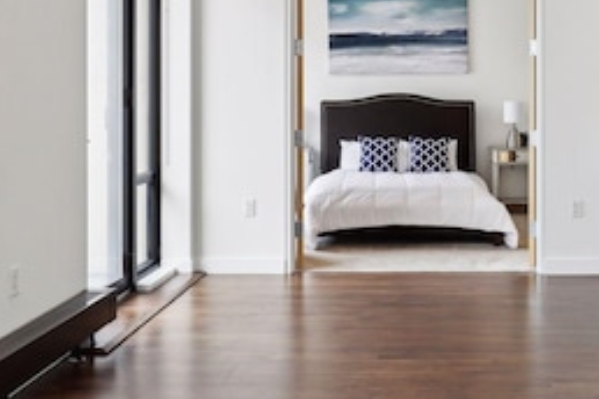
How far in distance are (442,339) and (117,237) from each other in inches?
82.9

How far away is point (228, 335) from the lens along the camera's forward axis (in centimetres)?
479

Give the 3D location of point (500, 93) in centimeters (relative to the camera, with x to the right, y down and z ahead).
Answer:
(212, -111, 941)

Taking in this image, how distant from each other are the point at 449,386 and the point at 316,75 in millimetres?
6125

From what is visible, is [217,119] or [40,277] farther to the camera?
[217,119]

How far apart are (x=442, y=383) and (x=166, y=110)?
312 cm

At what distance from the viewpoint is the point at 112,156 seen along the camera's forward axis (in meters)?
5.47

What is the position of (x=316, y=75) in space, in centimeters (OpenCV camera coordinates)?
(19, -131, 958)

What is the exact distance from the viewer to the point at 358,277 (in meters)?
6.13

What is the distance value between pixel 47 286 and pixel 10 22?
119 centimetres

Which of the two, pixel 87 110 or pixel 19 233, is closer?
pixel 19 233

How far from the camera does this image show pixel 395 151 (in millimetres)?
9054

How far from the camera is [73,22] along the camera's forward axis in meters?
4.43

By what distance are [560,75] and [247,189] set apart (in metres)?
2.26

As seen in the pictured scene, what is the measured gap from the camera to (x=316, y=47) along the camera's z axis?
9.57 metres

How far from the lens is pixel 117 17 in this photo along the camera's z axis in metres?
5.44

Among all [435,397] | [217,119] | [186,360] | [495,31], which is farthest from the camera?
[495,31]

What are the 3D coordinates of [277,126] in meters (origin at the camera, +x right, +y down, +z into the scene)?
(-0.14, -0.50, 6.20)

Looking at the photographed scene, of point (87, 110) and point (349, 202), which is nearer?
point (87, 110)

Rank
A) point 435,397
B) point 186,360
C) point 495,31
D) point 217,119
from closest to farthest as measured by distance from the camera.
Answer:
point 435,397 < point 186,360 < point 217,119 < point 495,31

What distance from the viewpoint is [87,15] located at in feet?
15.4

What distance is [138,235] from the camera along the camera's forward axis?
19.9 feet

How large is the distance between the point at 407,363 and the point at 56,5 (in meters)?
2.26
